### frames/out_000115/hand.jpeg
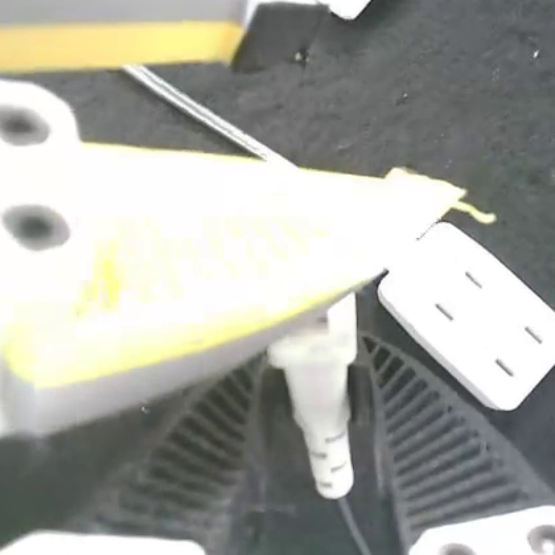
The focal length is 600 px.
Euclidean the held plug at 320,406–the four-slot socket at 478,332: 0.058 meters
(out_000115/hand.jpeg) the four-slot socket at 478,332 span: 0.046 meters
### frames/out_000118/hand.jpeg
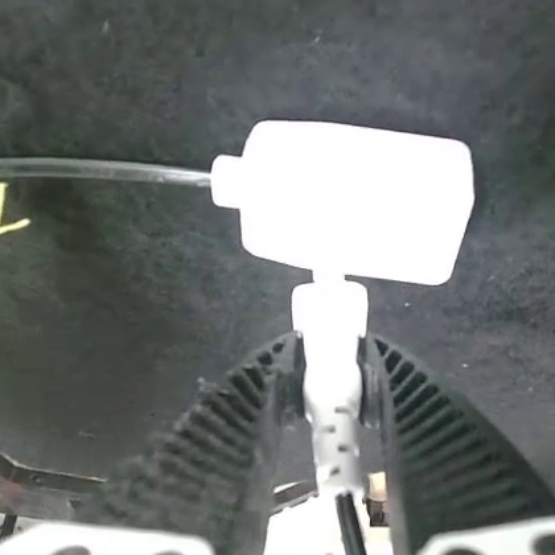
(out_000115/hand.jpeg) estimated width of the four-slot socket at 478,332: 0.031 meters
